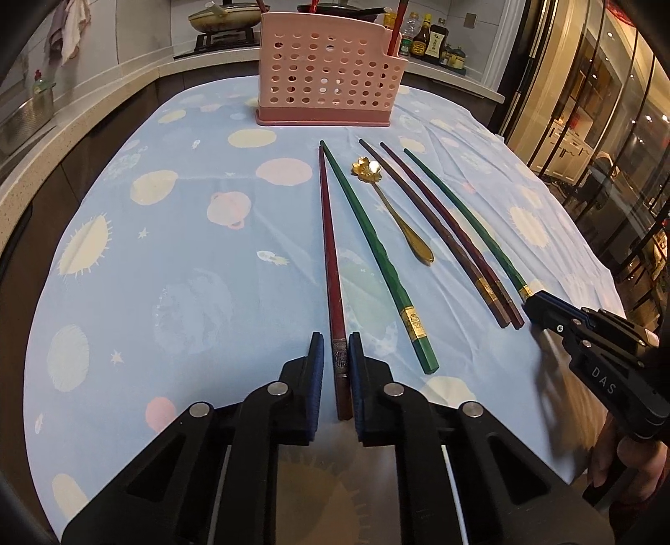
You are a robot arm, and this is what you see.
Which is nearer in depth, the spot at column 232, row 171 or the spot at column 202, row 265?
spot at column 202, row 265

Which of the spot at column 529, row 132 and the spot at column 418, row 296 is the camera farther from?
spot at column 529, row 132

Of the spot at column 434, row 178 and the spot at column 511, row 339, which is a longer way from the camera?
spot at column 434, row 178

Camera distance of the spot at column 460, row 412? I need it in inches.
2.5

Work out how far the spot at column 434, row 178 is from the spot at column 460, row 412. I need it in inches.
9.2

